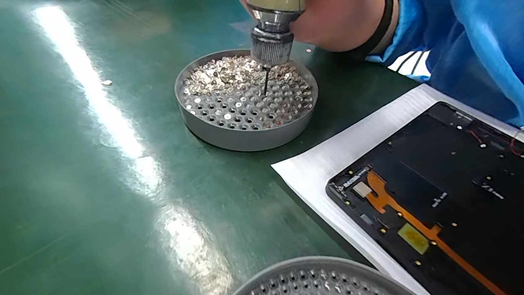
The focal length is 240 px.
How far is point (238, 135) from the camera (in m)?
0.19
